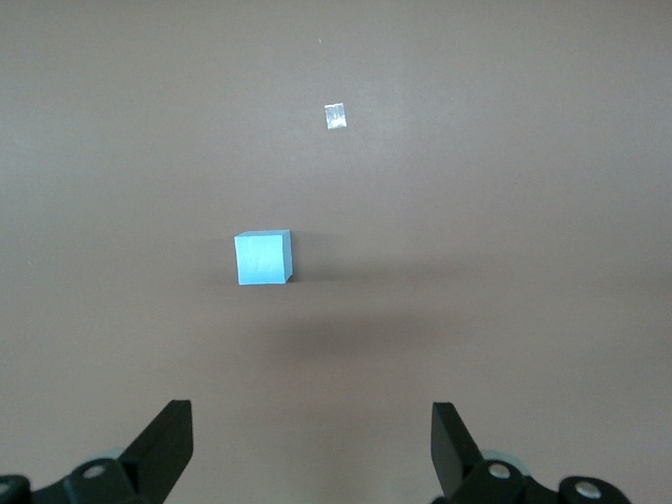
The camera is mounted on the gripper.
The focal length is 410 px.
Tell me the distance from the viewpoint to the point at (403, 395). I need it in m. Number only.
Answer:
0.585
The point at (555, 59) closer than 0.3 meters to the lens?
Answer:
No.
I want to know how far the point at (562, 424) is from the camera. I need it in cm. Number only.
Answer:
58.5
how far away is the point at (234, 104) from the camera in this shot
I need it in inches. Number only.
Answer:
20.3
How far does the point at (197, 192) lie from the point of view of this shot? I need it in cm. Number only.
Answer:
54.2
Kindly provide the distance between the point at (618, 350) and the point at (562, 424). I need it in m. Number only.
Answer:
0.133
